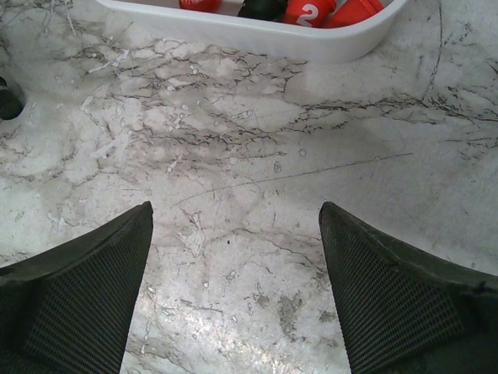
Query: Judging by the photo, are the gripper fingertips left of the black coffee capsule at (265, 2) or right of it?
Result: Left.
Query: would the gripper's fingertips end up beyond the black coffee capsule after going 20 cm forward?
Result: Yep.
